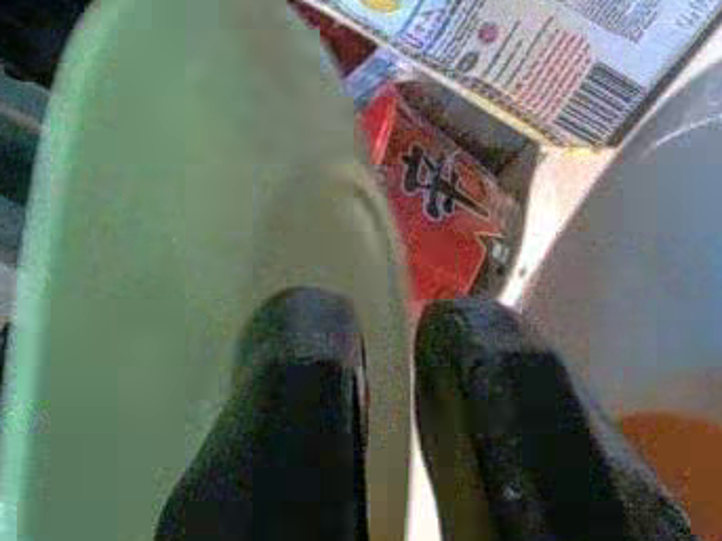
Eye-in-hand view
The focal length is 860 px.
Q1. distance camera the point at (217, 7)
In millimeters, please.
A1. 150

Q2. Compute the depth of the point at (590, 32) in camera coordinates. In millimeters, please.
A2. 321

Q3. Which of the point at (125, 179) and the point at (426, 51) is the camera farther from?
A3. point at (426, 51)

